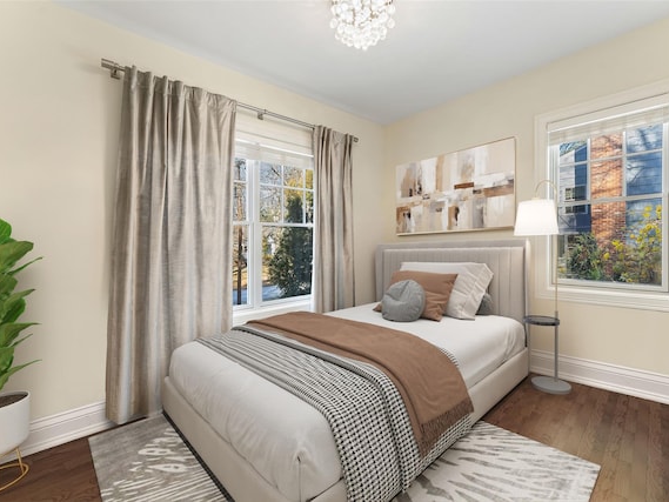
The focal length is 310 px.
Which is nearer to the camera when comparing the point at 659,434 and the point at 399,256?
the point at 659,434

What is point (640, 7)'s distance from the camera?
214 cm

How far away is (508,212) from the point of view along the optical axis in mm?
3007

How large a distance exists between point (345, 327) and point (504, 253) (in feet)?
5.53

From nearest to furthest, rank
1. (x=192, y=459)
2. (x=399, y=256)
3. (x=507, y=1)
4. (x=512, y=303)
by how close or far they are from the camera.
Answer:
(x=192, y=459) → (x=507, y=1) → (x=512, y=303) → (x=399, y=256)

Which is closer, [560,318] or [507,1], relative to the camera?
[507,1]

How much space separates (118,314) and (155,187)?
908 mm

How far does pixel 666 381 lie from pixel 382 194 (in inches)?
122

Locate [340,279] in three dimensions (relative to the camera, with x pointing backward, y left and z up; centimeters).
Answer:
(-346, -6, -31)

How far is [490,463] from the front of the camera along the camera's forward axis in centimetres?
164

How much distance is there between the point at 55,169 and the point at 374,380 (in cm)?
232

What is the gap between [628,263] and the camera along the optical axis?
252 cm

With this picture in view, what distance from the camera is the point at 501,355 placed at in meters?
2.27

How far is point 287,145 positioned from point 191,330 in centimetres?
195

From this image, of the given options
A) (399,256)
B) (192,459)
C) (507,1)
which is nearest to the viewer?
(192,459)

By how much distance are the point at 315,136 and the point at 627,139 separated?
2.69 metres

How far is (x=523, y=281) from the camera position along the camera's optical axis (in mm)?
2734

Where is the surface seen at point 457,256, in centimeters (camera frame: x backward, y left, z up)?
(-315, -124, -6)

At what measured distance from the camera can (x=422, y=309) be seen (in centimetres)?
254

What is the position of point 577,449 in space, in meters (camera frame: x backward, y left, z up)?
(-1.74, -1.35, -1.10)

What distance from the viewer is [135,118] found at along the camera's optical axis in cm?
216

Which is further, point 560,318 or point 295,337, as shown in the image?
point 560,318

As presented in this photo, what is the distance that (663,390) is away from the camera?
88.8 inches
